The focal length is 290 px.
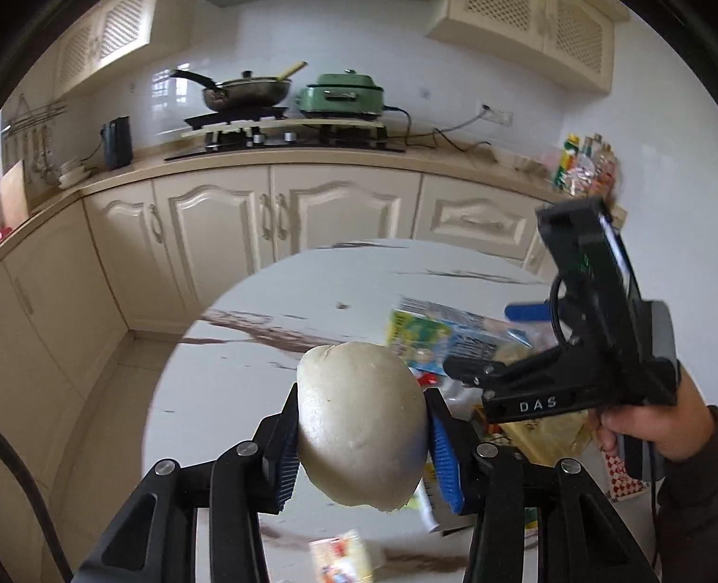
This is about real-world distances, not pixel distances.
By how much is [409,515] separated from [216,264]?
0.89m

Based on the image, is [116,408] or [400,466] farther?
[116,408]

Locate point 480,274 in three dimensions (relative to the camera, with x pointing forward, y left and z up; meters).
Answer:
(0.409, -0.175, 0.027)

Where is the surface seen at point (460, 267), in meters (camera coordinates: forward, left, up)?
(0.418, -0.146, 0.036)

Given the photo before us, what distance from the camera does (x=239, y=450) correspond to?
73 mm

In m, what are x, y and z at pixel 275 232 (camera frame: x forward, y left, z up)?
(0.812, 0.233, 0.167)

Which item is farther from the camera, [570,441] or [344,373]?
[570,441]

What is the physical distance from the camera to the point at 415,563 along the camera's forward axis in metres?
0.12

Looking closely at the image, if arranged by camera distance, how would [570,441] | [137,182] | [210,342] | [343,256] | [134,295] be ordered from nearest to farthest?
[570,441], [210,342], [343,256], [137,182], [134,295]

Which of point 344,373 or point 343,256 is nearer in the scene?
point 344,373

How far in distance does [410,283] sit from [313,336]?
0.15 metres

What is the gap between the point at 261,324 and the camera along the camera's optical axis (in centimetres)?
28.2

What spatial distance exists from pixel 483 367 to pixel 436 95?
1263 millimetres

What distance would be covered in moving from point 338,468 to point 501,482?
53mm

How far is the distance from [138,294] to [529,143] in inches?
70.32

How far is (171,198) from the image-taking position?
2.397 ft

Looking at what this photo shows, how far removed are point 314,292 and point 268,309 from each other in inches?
2.22

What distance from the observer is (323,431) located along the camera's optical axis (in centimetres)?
9.1

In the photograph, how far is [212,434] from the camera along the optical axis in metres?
0.18

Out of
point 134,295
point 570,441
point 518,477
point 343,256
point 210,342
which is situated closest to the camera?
point 518,477

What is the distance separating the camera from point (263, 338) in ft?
0.88

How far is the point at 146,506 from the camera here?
0.154ft

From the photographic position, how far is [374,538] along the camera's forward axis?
0.438 ft
